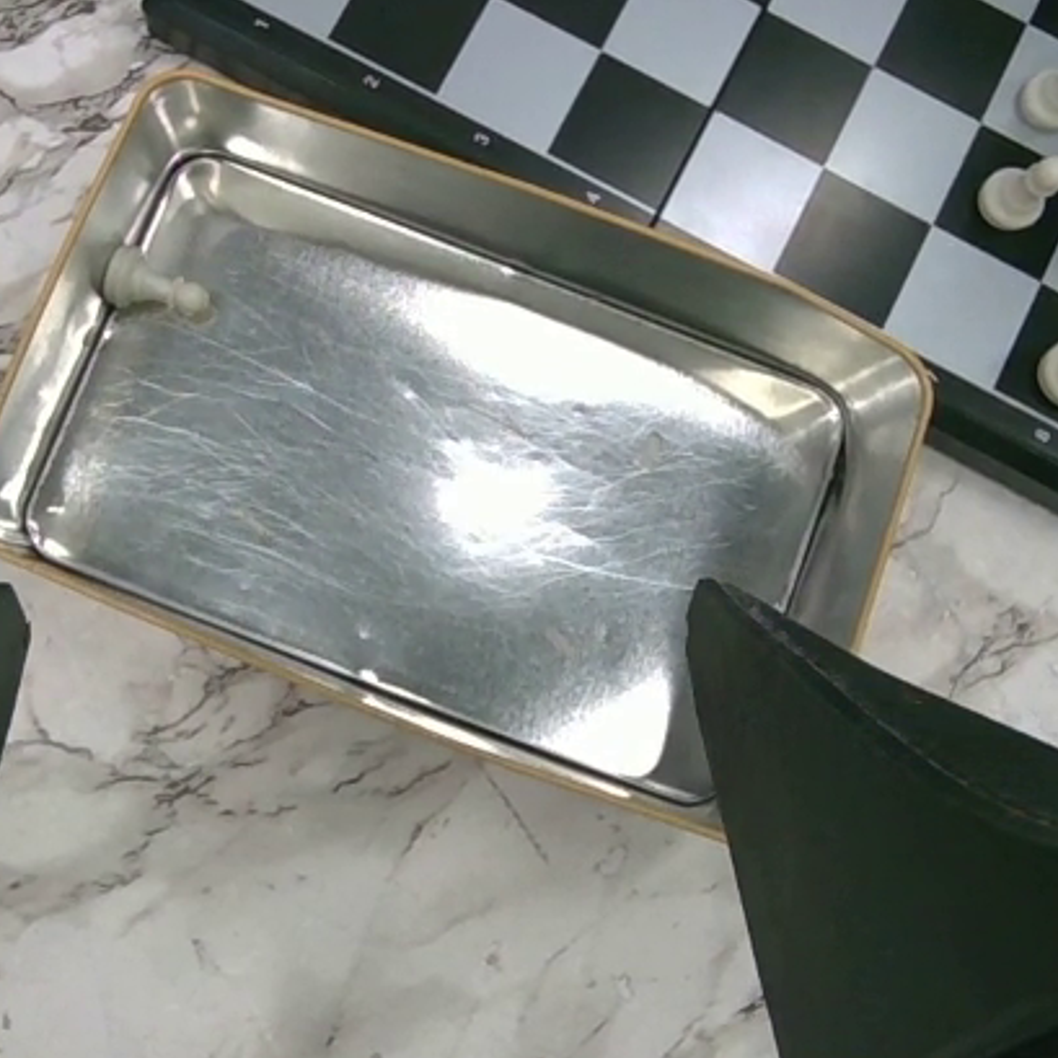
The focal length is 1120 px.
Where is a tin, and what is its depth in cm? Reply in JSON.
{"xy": [334, 425], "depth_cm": 28.5}
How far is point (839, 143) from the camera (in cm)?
28.7
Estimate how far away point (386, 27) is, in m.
0.286
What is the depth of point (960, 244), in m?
0.285
